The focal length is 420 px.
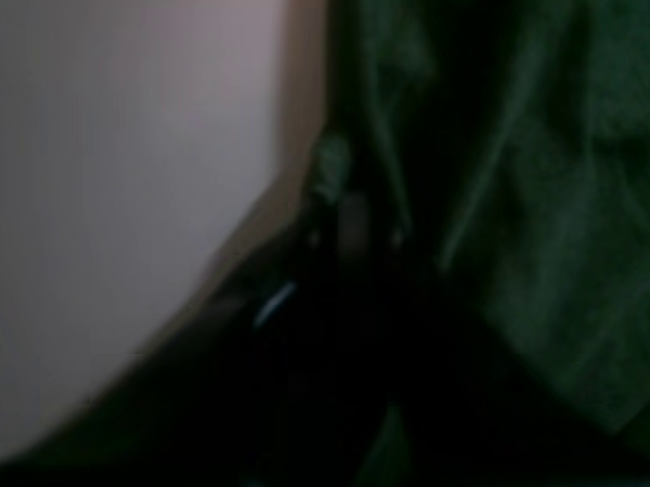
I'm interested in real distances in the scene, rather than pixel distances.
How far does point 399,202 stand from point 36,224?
89 millimetres

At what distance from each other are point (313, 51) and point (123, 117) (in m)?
0.052

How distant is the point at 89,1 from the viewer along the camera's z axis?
0.337ft

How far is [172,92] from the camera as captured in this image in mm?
107

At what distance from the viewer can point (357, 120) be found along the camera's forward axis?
0.368ft

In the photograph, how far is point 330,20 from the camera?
0.377 feet

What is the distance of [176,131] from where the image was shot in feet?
0.352

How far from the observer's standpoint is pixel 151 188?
0.106 metres

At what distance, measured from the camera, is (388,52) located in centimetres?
11.5

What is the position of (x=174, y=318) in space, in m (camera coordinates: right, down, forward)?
(-0.038, 0.019, 0.108)

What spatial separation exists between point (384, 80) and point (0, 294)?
0.108 metres

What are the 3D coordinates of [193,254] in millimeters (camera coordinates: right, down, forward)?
(-33, 3, 109)

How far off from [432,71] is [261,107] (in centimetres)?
5.0

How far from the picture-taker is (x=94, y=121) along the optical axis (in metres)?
0.103

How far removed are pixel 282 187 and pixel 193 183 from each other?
0.022m

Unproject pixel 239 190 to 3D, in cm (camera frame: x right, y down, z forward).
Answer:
(-2.2, -1.4, 11.1)

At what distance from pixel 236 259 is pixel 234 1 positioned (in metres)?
0.067

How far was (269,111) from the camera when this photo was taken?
0.370ft
